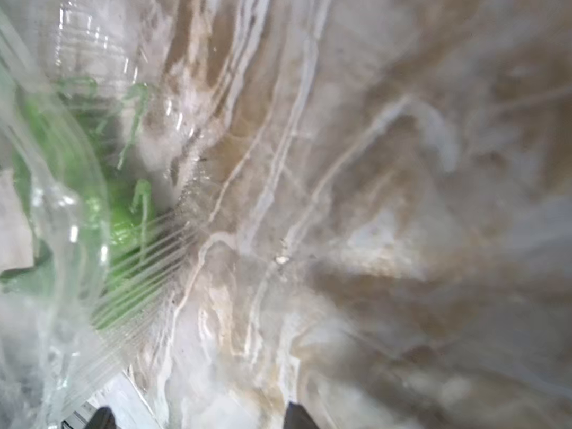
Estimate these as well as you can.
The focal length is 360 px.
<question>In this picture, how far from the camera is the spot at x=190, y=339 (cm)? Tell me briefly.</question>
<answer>Around 14.6 cm.</answer>
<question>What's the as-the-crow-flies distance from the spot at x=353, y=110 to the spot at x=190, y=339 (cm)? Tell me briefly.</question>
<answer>About 10.8 cm, straight-line.</answer>
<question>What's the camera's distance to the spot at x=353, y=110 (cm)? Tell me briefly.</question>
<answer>About 8.5 cm.</answer>
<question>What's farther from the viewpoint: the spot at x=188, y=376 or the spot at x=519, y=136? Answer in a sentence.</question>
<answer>The spot at x=188, y=376 is more distant.</answer>
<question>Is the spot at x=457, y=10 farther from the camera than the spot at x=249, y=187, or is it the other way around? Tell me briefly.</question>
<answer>The spot at x=249, y=187, by depth.</answer>
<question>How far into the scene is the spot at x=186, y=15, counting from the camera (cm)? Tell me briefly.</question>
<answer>10.2 cm, roughly.</answer>
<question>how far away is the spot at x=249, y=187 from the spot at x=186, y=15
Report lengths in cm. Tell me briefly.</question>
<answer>Roughly 5.1 cm.</answer>
